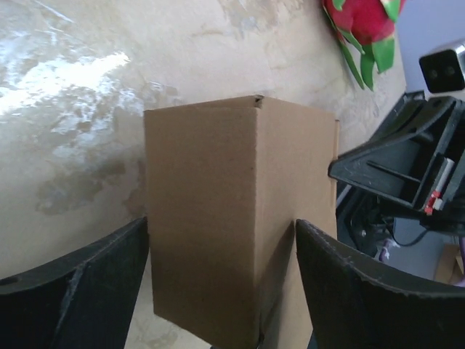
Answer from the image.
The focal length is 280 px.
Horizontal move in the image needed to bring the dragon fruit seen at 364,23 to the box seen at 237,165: left.
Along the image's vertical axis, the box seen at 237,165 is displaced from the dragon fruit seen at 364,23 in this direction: down.
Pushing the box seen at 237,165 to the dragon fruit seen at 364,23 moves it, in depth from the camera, farther
